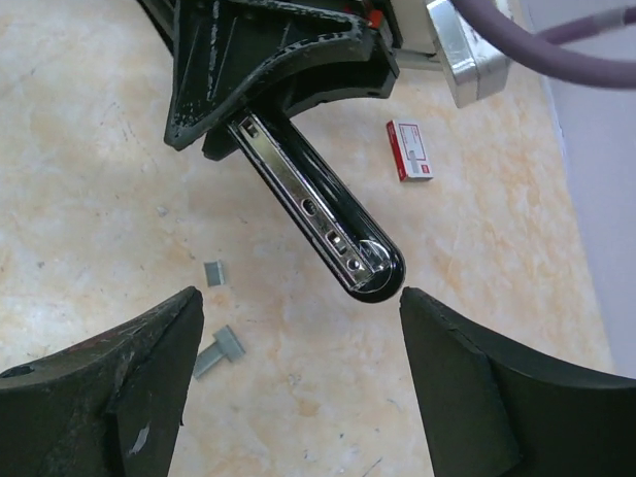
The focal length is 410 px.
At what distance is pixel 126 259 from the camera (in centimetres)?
29.6

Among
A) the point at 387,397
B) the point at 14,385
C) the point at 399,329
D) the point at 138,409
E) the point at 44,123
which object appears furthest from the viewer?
the point at 399,329

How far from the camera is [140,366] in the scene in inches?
3.66

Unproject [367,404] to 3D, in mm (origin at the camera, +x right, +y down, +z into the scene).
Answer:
(43, 144, 347)

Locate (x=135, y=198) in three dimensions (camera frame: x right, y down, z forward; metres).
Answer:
(-0.142, -0.031, 0.311)

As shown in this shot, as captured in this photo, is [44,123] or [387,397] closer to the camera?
[44,123]

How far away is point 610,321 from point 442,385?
0.540 metres

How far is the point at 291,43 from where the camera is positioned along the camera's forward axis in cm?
18.7

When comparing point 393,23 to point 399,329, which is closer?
point 393,23

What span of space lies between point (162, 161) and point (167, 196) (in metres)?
0.031

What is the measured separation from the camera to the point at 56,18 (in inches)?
12.72

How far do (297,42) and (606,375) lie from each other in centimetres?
16.6

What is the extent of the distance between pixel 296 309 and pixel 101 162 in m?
0.193

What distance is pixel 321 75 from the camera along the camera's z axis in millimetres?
230

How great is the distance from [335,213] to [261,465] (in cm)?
20.9

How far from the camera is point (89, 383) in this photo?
2.80 inches

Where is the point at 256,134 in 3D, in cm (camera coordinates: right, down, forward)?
(-3.3, -5.5, 21.4)

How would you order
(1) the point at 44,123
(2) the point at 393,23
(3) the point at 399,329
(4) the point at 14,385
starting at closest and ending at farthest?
(4) the point at 14,385 → (2) the point at 393,23 → (1) the point at 44,123 → (3) the point at 399,329

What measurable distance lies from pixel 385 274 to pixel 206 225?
176 mm

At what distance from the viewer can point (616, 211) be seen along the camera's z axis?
51.7 cm

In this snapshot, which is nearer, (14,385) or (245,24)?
(14,385)

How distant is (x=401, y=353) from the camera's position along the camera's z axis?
0.376 meters

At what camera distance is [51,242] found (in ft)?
0.912
